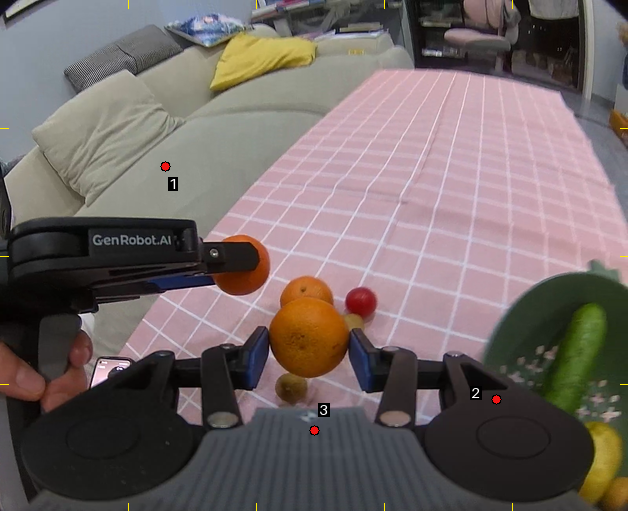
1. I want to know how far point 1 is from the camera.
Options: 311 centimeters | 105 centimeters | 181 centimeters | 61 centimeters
61 centimeters
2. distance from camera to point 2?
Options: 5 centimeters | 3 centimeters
5 centimeters
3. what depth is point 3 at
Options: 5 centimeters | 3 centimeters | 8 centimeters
5 centimeters
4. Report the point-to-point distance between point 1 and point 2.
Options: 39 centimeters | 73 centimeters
73 centimeters
